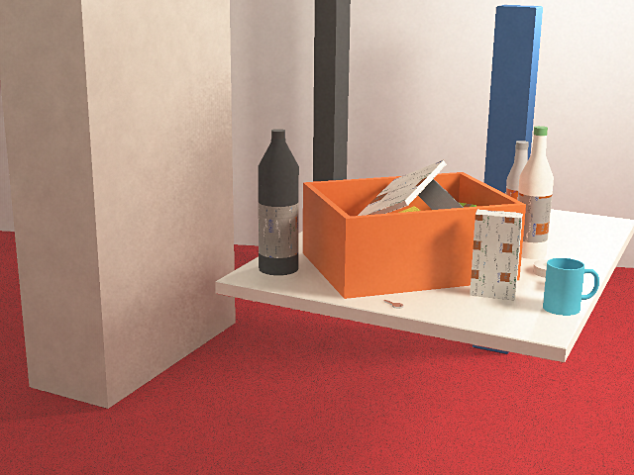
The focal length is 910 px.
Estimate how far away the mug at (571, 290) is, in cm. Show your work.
True size ≈ 11.4 cm
Edges: (569, 314), (574, 259)
Size in pixels = √((574 − 569)² + (314 − 259)²) = 55 px
Distance from the camera = focal length × true size / size in pixels = 910 × 11.4 / 55 = 188.6 cm
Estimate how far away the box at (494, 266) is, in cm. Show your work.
True size ≈ 18.0 cm
Edges: (492, 297), (499, 211)
Size in pixels = √((499 − 492)² + (297 − 211)²) = 86 px
Distance from the camera = focal length × true size / size in pixels = 910 × 18.0 / 86 = 190.5 cm
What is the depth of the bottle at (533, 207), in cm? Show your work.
True size ≈ 30.6 cm
Edges: (529, 258), (540, 125)
Size in pixels = √((540 − 529)² + (258 − 125)²) = 133 px
Distance from the camera = focal length × true size / size in pixels = 910 × 30.6 / 133 = 209.4 cm
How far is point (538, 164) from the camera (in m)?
2.044
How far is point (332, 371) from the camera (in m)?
3.253
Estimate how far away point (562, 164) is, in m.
4.256
